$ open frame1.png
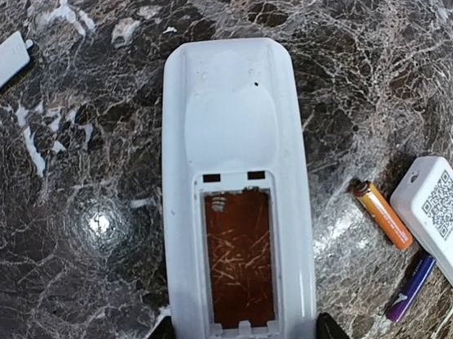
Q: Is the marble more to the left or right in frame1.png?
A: right
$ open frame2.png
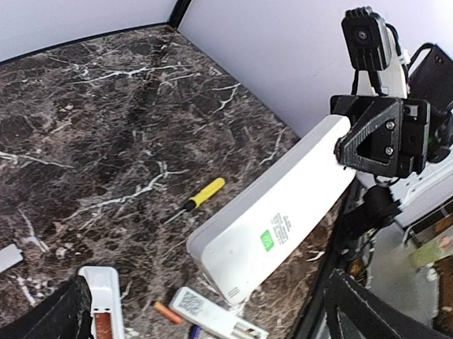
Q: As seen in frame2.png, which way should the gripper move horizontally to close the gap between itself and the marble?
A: left
